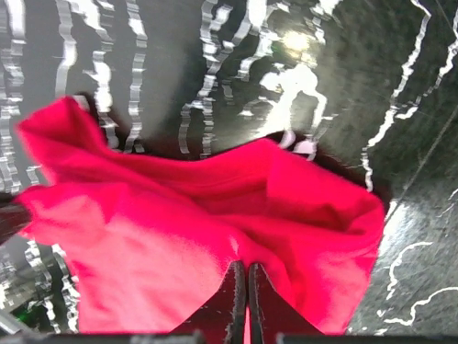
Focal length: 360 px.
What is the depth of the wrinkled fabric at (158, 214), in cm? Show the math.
True size ≈ 18.6 cm
Edge pixels: (31, 214), (383, 215)
Size in the image = √((383 − 31)² + (215 − 214)²) = 352 px
Depth = focal length × true size / size in the image = 360 × 18.6 / 352 = 19.0 cm
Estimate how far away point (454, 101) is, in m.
0.135
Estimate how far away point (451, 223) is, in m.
0.156
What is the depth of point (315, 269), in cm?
17.0
